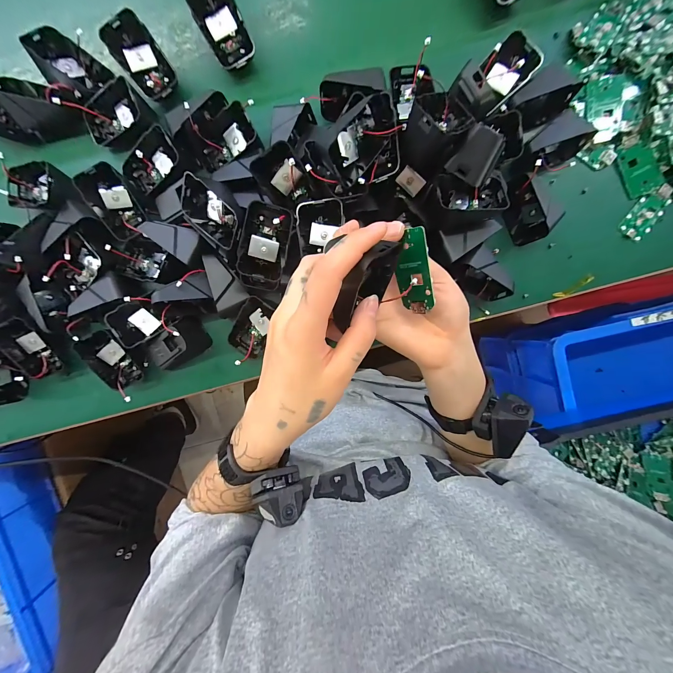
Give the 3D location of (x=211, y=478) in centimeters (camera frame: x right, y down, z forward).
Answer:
(-12.2, 13.8, 27.8)

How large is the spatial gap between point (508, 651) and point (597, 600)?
6.6cm

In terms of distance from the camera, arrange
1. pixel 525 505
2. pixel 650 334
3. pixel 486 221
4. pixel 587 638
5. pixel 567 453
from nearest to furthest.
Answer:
pixel 587 638 → pixel 525 505 → pixel 486 221 → pixel 567 453 → pixel 650 334

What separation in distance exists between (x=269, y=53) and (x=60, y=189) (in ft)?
0.887

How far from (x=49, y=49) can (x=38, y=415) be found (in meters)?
0.410

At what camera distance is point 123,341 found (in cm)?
31.0

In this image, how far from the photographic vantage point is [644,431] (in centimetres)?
46.3

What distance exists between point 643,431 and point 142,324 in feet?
2.466

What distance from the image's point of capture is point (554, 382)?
0.475 m

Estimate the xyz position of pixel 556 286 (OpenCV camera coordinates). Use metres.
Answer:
(0.263, -0.060, 0.341)

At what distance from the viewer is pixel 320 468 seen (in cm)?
33.1

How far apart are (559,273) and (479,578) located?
331mm

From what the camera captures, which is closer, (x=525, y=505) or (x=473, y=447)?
(x=525, y=505)

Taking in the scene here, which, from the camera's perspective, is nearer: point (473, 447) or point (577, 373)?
point (473, 447)

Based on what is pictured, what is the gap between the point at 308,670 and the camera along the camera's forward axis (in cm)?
14.4

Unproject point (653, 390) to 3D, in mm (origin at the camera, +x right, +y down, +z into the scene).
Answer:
(671, 115, 604)

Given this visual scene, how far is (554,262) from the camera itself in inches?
13.25

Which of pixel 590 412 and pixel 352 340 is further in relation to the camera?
pixel 590 412

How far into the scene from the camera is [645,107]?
30.4 centimetres

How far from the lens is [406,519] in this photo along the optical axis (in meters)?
0.215

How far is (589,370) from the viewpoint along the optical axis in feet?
1.949

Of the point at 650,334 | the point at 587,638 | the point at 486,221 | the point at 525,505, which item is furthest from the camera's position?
the point at 650,334

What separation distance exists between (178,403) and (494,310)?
1.067 m
